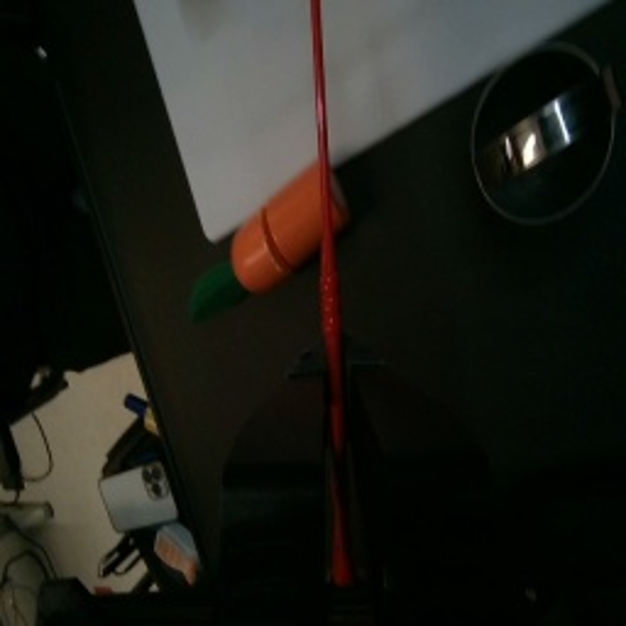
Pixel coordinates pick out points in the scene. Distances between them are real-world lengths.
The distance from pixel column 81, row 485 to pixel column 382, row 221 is 67 inches.
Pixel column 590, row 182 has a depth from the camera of 7 inches.
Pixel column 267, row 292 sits 11 inches from the camera.
